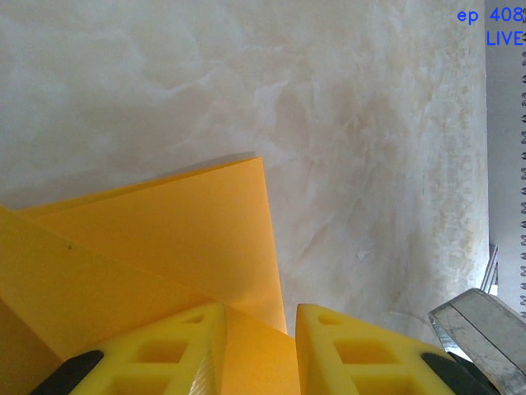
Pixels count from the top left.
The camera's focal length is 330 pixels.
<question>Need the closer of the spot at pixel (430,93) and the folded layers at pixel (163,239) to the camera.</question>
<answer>folded layers at pixel (163,239)</answer>
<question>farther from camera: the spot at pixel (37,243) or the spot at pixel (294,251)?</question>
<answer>spot at pixel (294,251)</answer>
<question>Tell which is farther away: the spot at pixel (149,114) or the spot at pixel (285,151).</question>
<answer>spot at pixel (285,151)</answer>
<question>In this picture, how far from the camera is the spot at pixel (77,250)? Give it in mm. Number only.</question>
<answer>67</answer>
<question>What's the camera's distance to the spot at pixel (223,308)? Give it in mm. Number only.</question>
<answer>89</answer>
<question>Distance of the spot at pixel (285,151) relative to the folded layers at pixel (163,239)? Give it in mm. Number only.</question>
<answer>61</answer>
